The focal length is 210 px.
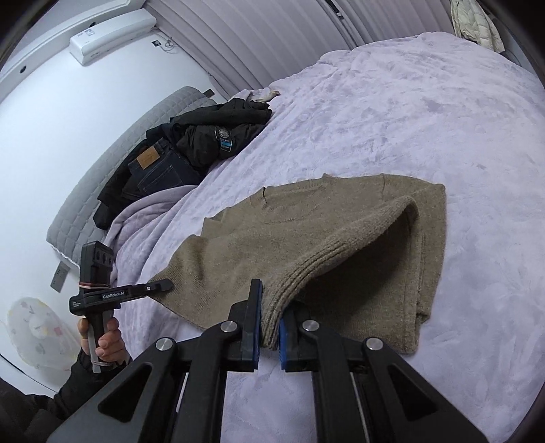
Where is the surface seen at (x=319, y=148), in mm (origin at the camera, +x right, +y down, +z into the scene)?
(108, -174, 401)

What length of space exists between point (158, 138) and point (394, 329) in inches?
35.93

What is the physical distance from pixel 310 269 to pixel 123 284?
0.761 meters

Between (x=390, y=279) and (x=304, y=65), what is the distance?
1.887 meters

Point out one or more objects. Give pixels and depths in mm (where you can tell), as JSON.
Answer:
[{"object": "fan", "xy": [37, 330]}, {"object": "grey headboard", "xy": [112, 163], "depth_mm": 985}]

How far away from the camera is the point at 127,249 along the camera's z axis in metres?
0.674

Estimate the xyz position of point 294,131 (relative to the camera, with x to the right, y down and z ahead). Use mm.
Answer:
(75, -271, 512)

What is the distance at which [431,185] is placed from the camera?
0.613ft

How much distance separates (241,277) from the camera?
0.278 m

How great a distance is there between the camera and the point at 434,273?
13.9 centimetres

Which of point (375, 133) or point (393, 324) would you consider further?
point (375, 133)

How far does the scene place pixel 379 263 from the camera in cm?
16.7

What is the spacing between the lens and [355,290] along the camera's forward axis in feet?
0.546

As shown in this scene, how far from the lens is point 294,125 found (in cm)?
53.2

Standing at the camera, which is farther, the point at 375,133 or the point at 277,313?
the point at 375,133

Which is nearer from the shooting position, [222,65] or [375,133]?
[375,133]

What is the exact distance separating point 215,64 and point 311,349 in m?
2.397

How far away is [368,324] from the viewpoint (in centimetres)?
14.5
